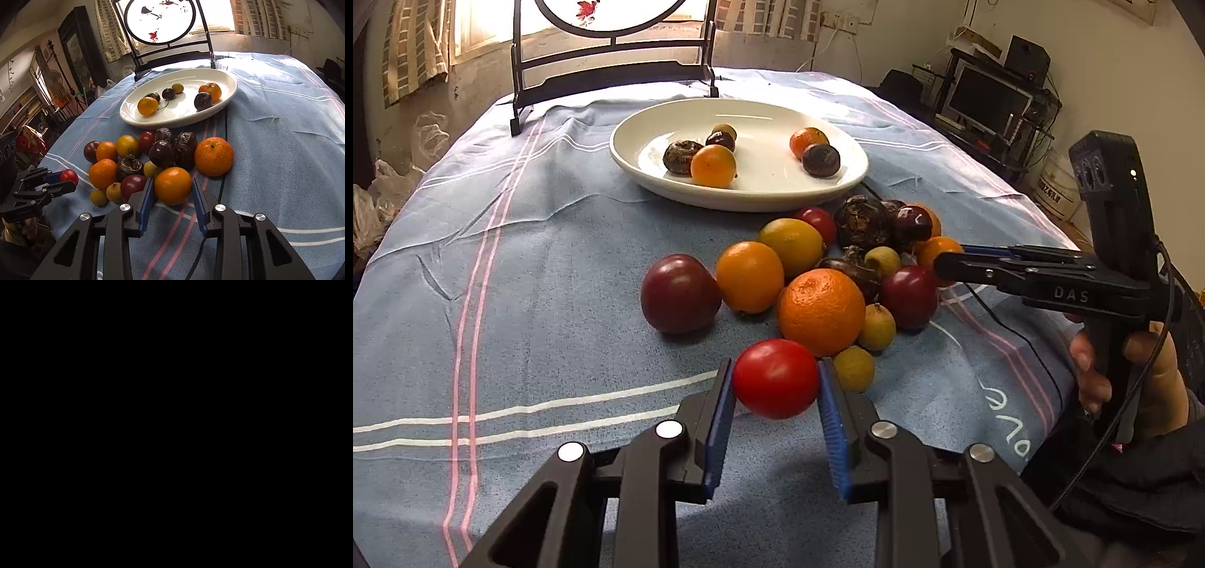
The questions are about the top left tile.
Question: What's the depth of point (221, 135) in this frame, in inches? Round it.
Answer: Roughly 7 in.

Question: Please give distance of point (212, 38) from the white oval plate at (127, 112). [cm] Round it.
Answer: Roughly 112 cm.

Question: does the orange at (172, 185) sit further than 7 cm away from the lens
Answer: Yes.

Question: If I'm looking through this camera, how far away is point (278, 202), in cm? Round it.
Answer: Roughly 10 cm.

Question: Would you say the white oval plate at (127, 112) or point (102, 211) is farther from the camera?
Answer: The white oval plate at (127, 112).

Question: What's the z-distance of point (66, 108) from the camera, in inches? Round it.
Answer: Roughly 90 in.

